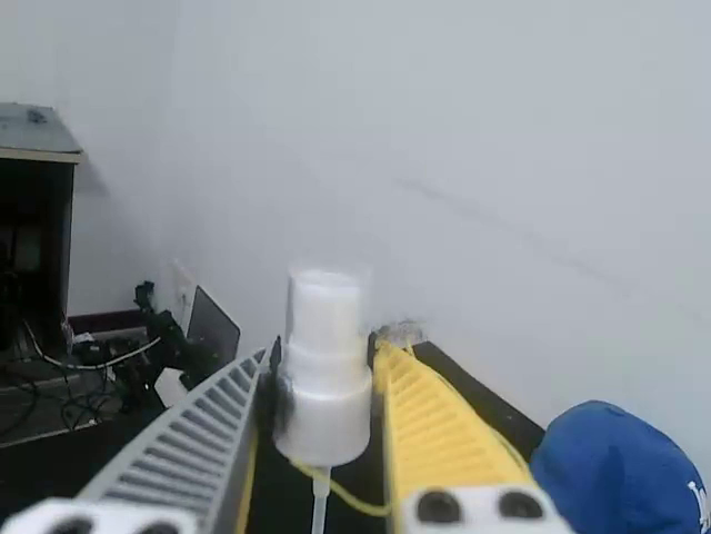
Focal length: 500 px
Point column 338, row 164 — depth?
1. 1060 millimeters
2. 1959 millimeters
1. 1060 millimeters
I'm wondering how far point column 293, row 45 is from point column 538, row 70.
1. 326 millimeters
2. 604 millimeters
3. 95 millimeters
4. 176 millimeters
2. 604 millimeters
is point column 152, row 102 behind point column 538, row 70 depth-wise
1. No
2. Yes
2. Yes
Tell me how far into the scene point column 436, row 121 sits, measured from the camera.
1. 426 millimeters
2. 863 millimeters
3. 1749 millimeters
2. 863 millimeters
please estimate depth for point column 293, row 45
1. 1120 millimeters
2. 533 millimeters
1. 1120 millimeters
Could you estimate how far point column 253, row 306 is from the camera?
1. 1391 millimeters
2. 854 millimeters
1. 1391 millimeters
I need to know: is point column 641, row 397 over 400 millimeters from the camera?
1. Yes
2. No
1. Yes
